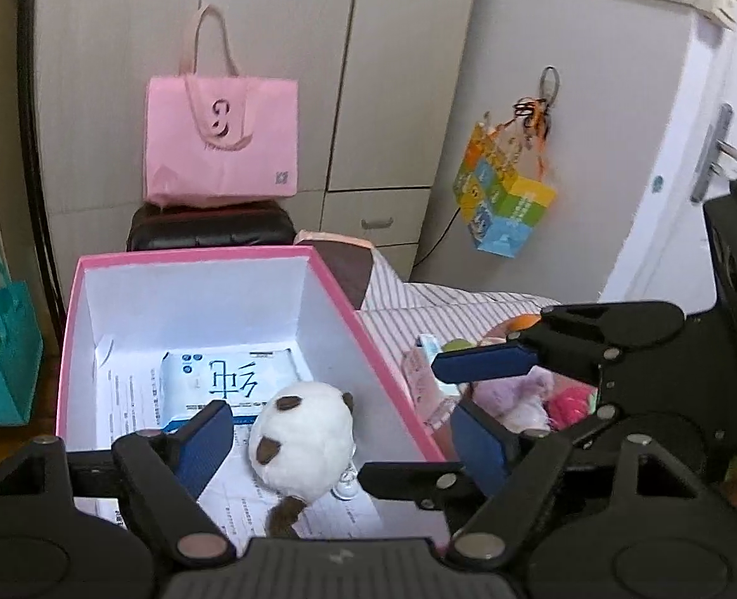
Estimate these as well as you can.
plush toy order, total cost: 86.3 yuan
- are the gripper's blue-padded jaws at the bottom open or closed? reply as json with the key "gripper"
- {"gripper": "open"}
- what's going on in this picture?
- a black gripper is in front of a pink-edged box holding a white and brown plush toy, a white and blue packet and some papers, with bags and cupboards in the room behind.
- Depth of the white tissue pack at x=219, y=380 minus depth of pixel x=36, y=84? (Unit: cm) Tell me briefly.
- That's about -33.4 cm.
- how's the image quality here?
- a bit soft, indoor lighting
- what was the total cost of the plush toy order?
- the total cost was 86.3 yuan.
